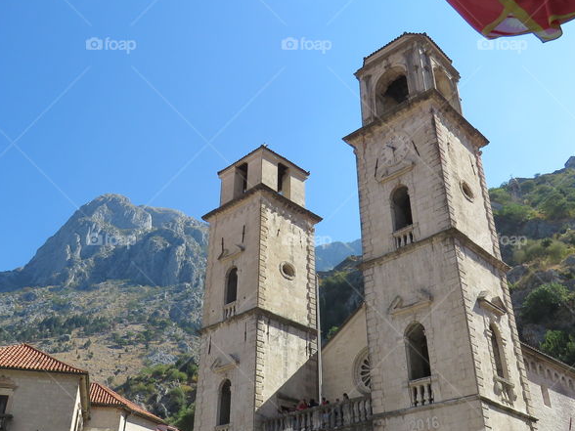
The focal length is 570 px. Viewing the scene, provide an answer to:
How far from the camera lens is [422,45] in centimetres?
2196

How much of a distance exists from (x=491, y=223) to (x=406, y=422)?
26.9 feet

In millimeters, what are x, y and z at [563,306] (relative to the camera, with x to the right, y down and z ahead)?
(30778, 10122, 63493)

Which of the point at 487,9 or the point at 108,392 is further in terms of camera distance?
the point at 108,392

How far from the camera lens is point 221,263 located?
25639mm

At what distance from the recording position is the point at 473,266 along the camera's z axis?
1812cm

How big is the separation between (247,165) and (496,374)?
15.4 meters

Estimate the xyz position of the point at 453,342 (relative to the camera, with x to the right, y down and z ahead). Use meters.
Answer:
(4.72, 3.62, 16.24)

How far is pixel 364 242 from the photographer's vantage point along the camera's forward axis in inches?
797

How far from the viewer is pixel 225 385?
22.7m

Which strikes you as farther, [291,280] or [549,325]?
[549,325]

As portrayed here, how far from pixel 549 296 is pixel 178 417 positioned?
4477cm

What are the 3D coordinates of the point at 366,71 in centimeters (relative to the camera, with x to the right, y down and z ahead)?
(323, -588, 2328)

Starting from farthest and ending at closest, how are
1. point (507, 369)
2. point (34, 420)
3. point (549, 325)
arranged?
point (549, 325), point (34, 420), point (507, 369)

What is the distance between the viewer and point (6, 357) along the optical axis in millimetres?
26997

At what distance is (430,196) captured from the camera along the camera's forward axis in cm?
1885

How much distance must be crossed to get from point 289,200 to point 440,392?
41.9 ft

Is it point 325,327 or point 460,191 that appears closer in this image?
point 460,191

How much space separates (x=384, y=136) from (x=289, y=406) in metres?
11.0

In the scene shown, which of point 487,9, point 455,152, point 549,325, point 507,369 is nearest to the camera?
point 487,9

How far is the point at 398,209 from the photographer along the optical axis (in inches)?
808

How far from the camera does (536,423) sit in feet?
56.3

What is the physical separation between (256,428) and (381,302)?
6.60m
